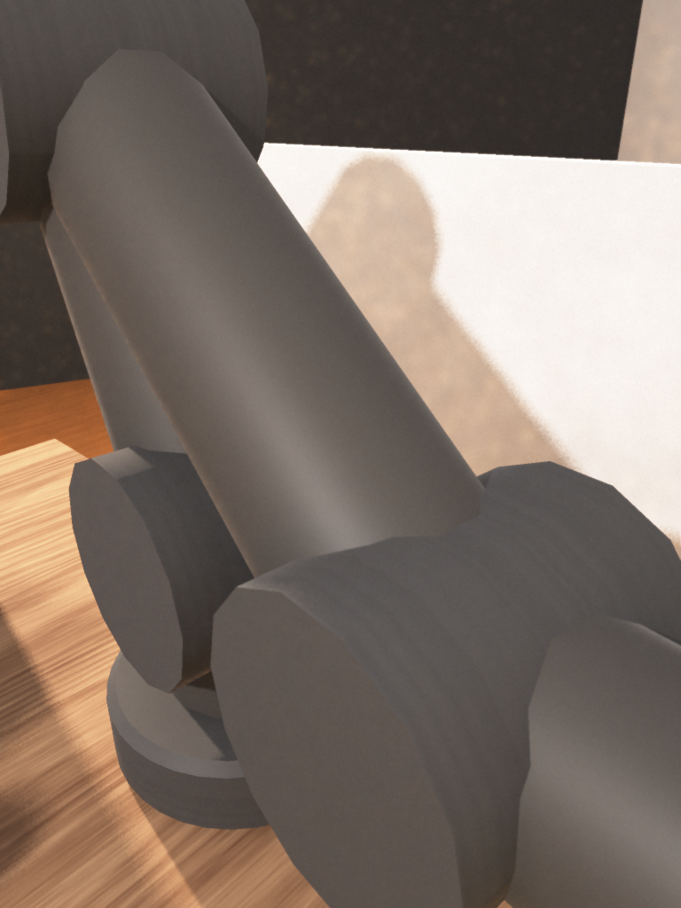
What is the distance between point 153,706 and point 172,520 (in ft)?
0.328

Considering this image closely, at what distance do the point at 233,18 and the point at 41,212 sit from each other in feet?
0.310

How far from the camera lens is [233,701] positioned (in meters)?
0.180

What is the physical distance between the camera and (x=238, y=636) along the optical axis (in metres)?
0.166

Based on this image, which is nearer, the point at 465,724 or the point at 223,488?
the point at 465,724

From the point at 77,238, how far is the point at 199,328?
67 mm

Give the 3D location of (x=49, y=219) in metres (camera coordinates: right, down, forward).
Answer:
(-0.098, -0.079, 0.241)

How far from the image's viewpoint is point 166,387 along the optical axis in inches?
7.77

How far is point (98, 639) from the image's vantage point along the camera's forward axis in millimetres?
364

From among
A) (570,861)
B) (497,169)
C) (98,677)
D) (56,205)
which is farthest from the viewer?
(497,169)

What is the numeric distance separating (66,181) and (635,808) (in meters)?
0.220

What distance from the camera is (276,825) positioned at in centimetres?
18.2

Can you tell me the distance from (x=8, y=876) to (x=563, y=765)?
0.720 feet

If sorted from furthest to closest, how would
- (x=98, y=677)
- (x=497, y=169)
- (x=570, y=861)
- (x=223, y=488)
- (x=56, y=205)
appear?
(x=497, y=169), (x=98, y=677), (x=56, y=205), (x=223, y=488), (x=570, y=861)

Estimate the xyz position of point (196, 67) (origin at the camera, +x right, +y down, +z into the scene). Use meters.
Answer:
(-0.048, -0.129, 0.239)

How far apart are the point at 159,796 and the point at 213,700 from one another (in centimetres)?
4.0

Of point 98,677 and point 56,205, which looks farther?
point 98,677

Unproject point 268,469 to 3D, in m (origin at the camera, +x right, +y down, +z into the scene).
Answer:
(-0.018, 0.004, 0.175)

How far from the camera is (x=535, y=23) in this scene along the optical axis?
3.532 meters

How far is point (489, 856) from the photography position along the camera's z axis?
0.129 m

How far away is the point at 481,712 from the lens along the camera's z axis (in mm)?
132

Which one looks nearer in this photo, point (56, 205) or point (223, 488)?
point (223, 488)

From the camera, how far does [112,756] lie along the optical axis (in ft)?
0.980
